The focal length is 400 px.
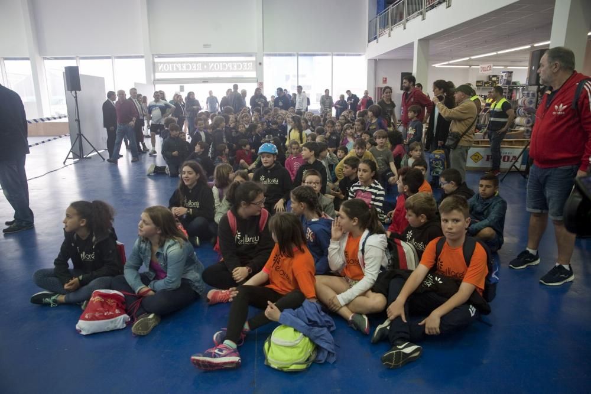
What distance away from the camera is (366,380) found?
7.31 ft

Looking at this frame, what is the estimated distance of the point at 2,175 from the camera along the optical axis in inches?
183

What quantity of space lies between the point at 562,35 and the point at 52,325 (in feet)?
23.4

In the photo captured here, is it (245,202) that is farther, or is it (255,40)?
(255,40)

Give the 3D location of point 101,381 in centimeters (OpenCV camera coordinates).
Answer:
(-110, 105, 225)

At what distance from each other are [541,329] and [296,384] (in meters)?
1.72

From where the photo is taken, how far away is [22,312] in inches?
119

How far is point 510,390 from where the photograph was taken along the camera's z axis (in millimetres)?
2133

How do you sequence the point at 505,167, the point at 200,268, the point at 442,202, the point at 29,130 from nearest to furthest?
the point at 442,202 < the point at 200,268 < the point at 505,167 < the point at 29,130

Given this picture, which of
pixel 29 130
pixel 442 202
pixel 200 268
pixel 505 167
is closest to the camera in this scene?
pixel 442 202

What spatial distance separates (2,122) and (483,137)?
9.74 metres

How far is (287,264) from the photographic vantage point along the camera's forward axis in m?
2.73

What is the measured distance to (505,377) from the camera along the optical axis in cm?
223

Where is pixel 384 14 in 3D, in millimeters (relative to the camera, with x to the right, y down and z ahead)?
(3590, -7370, 16047)

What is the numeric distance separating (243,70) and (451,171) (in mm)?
15318

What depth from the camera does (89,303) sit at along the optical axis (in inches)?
109

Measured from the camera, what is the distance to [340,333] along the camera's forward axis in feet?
8.84

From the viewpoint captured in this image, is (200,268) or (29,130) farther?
(29,130)

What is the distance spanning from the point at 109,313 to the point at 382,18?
1652cm

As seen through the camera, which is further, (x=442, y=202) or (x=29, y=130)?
(x=29, y=130)

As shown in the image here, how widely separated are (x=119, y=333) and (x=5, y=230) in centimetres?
311

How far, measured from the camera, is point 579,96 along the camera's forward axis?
2.90m

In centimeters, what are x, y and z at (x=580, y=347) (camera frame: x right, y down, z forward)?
(178, 94, 249)
